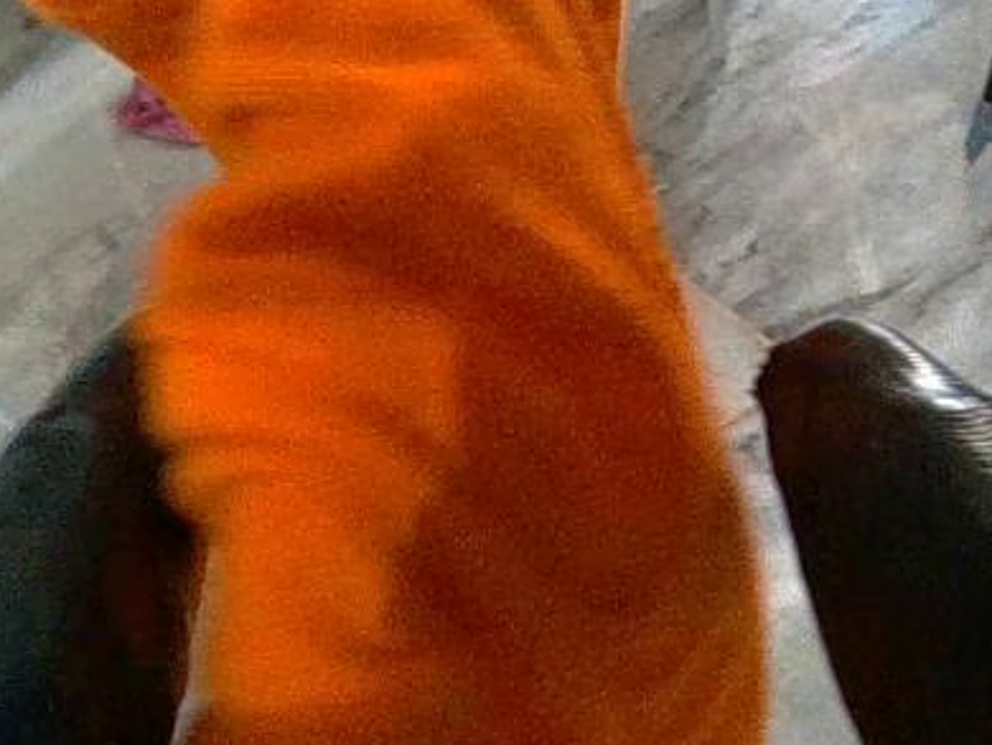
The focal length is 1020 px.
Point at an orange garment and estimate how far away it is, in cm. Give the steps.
Position in the image: (520, 624)
Edge pixels: (148, 381), (680, 309)
Size in pixels = sqrt((680 - 148)^2 + (381 - 309)^2) = 537 px
Real size ≈ 4.2 cm
Distance = focal length * real size / size in pixels = 1020 * 4.2 / 537 = 8.0 cm
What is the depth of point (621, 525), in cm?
8.2
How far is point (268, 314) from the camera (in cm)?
7.1
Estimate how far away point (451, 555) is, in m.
0.073
